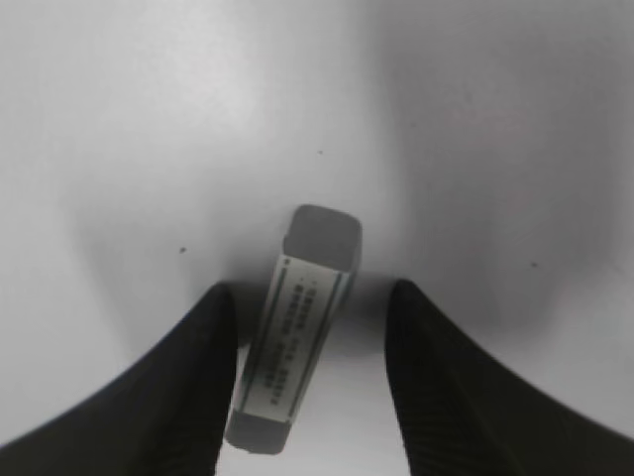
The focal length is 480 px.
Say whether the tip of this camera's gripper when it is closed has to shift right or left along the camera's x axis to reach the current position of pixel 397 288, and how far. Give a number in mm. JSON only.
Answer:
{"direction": "right", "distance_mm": 19}

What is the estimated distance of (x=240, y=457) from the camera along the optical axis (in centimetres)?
13.8

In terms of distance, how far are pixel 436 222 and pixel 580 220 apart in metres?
0.032

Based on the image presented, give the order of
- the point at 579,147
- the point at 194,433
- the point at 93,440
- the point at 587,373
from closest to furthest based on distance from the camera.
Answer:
the point at 93,440
the point at 194,433
the point at 579,147
the point at 587,373

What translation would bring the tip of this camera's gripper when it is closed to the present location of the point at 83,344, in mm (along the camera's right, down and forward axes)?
(-58, 6, 1)

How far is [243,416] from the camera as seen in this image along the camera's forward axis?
119mm

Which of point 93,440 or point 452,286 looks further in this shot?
point 452,286

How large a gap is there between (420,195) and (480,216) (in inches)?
0.58

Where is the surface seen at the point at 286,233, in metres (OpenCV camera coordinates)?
(-0.007, 0.003, 0.106)

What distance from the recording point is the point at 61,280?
0.115m

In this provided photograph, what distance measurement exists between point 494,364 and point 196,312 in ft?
0.190

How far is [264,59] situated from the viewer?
95 millimetres

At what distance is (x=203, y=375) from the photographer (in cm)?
8.9

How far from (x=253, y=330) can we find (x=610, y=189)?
88 millimetres

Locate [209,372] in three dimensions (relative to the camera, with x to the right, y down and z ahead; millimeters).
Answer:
(-21, 29, 93)

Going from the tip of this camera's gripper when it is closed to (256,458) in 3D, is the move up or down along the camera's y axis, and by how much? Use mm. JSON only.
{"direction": "down", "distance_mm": 42}

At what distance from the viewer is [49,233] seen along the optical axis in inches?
4.34

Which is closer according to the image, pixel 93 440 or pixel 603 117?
pixel 93 440

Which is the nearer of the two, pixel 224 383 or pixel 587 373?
pixel 224 383

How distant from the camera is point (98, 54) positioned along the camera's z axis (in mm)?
95

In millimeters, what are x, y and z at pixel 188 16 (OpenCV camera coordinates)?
(-25, -38, 92)

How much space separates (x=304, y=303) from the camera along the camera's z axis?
0.350ft

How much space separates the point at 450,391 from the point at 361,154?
5.0cm

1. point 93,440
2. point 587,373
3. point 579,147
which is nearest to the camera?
point 93,440

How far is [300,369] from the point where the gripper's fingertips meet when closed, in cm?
1.2

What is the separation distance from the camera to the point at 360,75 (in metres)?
0.097

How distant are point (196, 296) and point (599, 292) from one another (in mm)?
96
